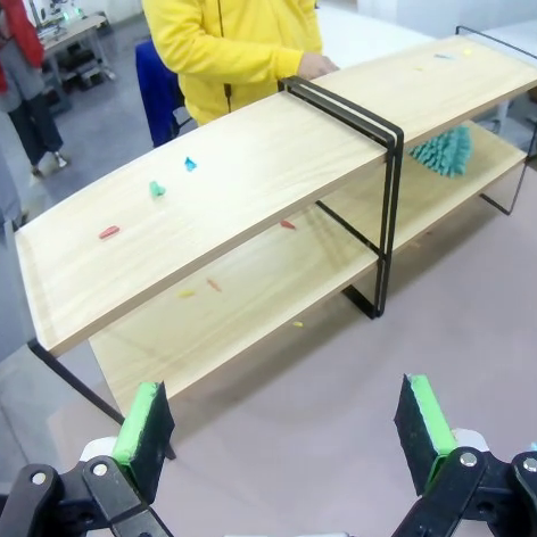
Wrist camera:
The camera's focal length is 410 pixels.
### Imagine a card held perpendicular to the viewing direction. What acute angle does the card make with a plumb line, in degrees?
approx. 50 degrees

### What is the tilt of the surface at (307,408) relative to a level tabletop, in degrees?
approx. 0 degrees

